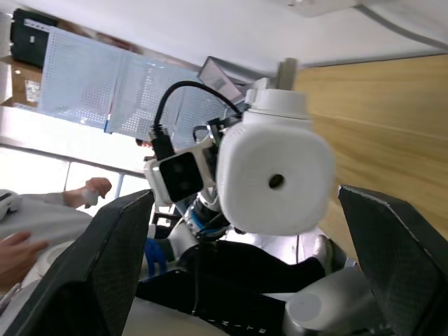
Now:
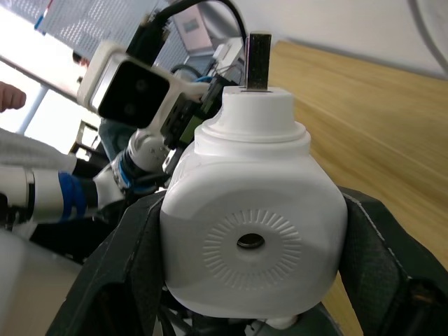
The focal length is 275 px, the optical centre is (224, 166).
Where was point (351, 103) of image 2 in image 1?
[369, 104]
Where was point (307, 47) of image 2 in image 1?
[318, 67]
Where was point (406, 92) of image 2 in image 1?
[414, 77]
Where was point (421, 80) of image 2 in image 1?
[423, 61]
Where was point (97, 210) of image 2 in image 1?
[176, 262]
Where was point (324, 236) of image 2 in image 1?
moved
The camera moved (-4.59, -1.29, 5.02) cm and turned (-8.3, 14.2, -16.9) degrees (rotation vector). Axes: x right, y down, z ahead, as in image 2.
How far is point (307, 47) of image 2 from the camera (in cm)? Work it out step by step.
Match in image 1: (318, 67)
Lens distortion: small
With the camera's turn undone = (318, 67) rotated by (8.3, -14.2, 16.9) degrees = (280, 50)
Disparity in x = 280 - 307 = -27 px
Pixels from centre = 280 - 224 = 56 px
Depth = (focal length · move right - pixels from centre · move ahead) / disparity = (275 · (-4.59) - 56 · 5.02) / (-27) = (-1262.25 - 281.12) / (-27) = -1543.37 / (-27) = 57.2 cm
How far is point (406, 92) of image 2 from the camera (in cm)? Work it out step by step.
Match in image 1: (414, 77)
Lens distortion: small
With the camera's turn undone = (414, 77) rotated by (8.3, -14.2, 16.9) degrees = (353, 92)
Disparity in x = 353 - 406 = -53 px
Pixels from centre = 353 - 224 = 129 px
Depth = (focal length · move right - pixels from centre · move ahead) / disparity = (275 · (-4.59) - 129 · 5.02) / (-53) = (-1262.25 - 647.58) / (-53) = -1909.83 / (-53) = 36.0 cm
